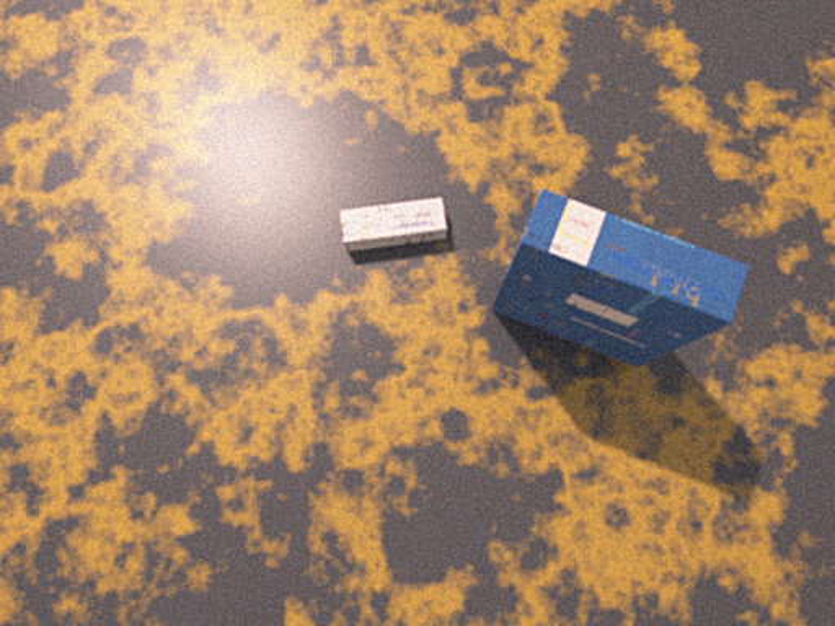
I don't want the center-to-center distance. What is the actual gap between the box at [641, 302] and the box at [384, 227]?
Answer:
2 in
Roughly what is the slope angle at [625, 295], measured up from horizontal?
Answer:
90°
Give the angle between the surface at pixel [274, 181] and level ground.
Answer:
0°
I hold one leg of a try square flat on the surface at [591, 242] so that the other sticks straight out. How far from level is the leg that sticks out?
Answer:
90°
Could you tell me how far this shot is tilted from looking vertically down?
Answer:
13°
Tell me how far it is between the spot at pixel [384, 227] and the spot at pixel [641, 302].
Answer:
7 in
